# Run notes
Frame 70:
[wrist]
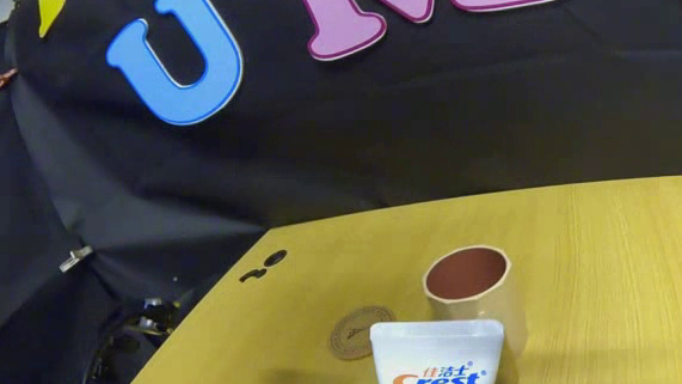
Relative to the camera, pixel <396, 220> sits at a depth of 0.676 m.
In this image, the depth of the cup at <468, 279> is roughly 0.331 m.
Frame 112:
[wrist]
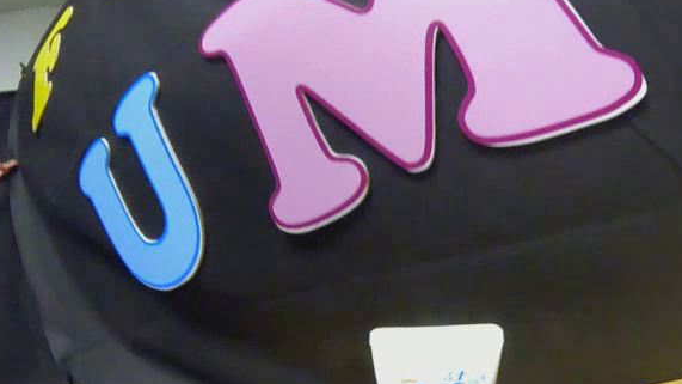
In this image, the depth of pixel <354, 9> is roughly 0.295 m.
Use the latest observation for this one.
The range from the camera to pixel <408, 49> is 0.284 m.
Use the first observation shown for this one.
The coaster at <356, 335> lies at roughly 0.425 m from the camera.
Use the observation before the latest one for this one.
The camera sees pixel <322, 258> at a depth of 0.682 m.
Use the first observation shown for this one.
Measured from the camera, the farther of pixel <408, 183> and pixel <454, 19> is pixel <408, 183>.
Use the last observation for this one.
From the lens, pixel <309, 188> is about 0.363 m away.
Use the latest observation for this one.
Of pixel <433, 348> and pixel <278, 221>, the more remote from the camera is pixel <278, 221>.
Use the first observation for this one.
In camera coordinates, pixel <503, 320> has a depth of 0.268 m.
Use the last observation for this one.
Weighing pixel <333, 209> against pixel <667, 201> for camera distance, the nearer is pixel <667, 201>.
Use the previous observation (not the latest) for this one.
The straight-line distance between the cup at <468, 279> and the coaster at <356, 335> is 0.172 m.
